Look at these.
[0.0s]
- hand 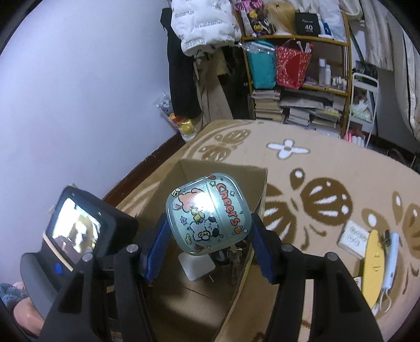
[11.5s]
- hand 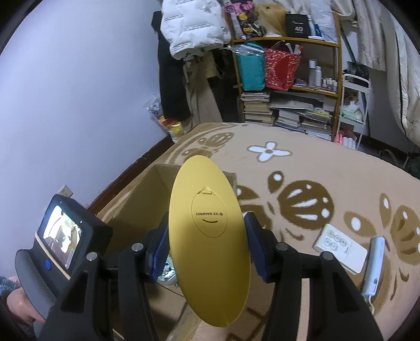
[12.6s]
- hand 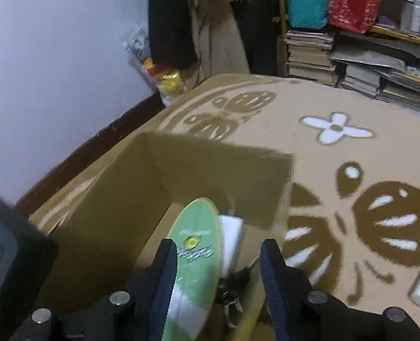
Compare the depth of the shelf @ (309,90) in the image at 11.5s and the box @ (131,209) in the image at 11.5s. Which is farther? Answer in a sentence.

Of the shelf @ (309,90) in the image at 11.5s and the box @ (131,209) in the image at 11.5s, the one farther from the camera is the shelf.

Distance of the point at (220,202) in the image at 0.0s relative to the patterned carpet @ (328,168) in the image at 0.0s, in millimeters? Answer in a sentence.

The distance from the patterned carpet @ (328,168) in the image at 0.0s to the point at (220,202) in the image at 0.0s is 338 millimetres.

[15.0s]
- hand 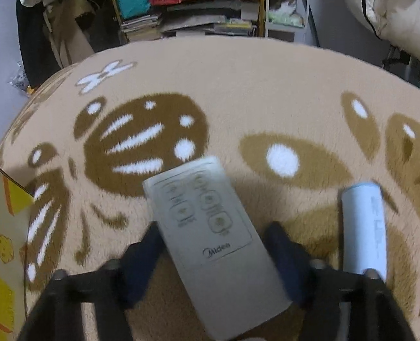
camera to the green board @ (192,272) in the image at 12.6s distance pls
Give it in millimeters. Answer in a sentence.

From the look of it, the green board @ (192,272) in the image at 12.6s is 208 millimetres from the camera.

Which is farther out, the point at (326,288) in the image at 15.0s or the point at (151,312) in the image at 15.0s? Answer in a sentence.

Depth comparison of the point at (326,288) in the image at 15.0s and the point at (151,312) in the image at 15.0s: the farther is the point at (151,312) in the image at 15.0s.

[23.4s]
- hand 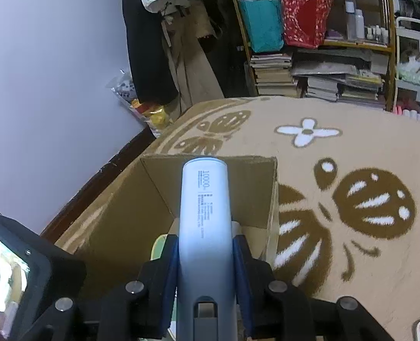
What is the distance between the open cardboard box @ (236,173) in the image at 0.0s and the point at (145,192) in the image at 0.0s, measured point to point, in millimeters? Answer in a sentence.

The point at (145,192) in the image at 0.0s lies at a distance from the open cardboard box @ (236,173) in the image at 0.0s of about 277 millimetres.

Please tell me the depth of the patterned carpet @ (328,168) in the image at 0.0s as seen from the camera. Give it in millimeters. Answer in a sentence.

The distance between the lens and the patterned carpet @ (328,168) in the image at 0.0s is 304 millimetres.

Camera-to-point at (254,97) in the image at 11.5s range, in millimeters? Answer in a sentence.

From the look of it, the point at (254,97) in the image at 11.5s is 971 millimetres from the camera.

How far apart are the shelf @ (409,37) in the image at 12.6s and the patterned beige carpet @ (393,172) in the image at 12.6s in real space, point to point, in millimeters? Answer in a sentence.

The segment joining the shelf @ (409,37) in the image at 12.6s and the patterned beige carpet @ (393,172) in the image at 12.6s has a length of 800 millimetres.

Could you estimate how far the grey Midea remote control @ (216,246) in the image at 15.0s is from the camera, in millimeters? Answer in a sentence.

The grey Midea remote control @ (216,246) in the image at 15.0s appears at a camera distance of 99 millimetres.

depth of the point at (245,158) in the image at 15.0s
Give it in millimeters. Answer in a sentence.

Seen from the camera, the point at (245,158) in the image at 15.0s lies at a depth of 146 millimetres.

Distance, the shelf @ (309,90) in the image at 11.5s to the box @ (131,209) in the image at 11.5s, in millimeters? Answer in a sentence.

The distance of the shelf @ (309,90) in the image at 11.5s from the box @ (131,209) in the image at 11.5s is about 1078 millimetres.

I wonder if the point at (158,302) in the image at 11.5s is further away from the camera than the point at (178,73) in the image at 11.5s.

No.

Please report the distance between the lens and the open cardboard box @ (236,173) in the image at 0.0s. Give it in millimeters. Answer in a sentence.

The range from the camera to the open cardboard box @ (236,173) in the image at 0.0s is 233 millimetres.

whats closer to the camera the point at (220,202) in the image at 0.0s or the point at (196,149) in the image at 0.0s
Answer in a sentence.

From the camera's viewpoint, the closer of the point at (220,202) in the image at 0.0s and the point at (196,149) in the image at 0.0s is the point at (220,202) in the image at 0.0s.

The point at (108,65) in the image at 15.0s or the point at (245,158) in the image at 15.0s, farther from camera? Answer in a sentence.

Between the point at (108,65) in the image at 15.0s and the point at (245,158) in the image at 15.0s, the object deeper in the scene is the point at (108,65) in the image at 15.0s.

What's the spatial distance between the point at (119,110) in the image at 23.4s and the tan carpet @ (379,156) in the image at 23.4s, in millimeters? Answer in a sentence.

The point at (119,110) in the image at 23.4s and the tan carpet @ (379,156) in the image at 23.4s are 1196 millimetres apart.

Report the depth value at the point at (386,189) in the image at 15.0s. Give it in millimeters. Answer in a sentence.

The photo places the point at (386,189) in the image at 15.0s at a depth of 118 millimetres.

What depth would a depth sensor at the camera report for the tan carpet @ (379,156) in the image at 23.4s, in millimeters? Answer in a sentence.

Looking through the camera, the tan carpet @ (379,156) in the image at 23.4s is about 297 millimetres away.

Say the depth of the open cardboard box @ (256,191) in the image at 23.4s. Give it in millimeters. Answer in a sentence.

In camera coordinates, the open cardboard box @ (256,191) in the image at 23.4s has a depth of 229 millimetres.

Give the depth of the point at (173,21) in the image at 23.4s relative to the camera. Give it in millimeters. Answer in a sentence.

From the lens, the point at (173,21) in the image at 23.4s is about 885 millimetres away.

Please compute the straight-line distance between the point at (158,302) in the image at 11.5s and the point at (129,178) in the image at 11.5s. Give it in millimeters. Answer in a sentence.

The Euclidean distance from the point at (158,302) in the image at 11.5s to the point at (129,178) in the image at 11.5s measures 1132 millimetres.

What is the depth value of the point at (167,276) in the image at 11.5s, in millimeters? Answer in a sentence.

From the look of it, the point at (167,276) in the image at 11.5s is 189 millimetres from the camera.

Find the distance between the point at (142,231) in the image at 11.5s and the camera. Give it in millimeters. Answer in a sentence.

The range from the camera to the point at (142,231) in the image at 11.5s is 251 millimetres.

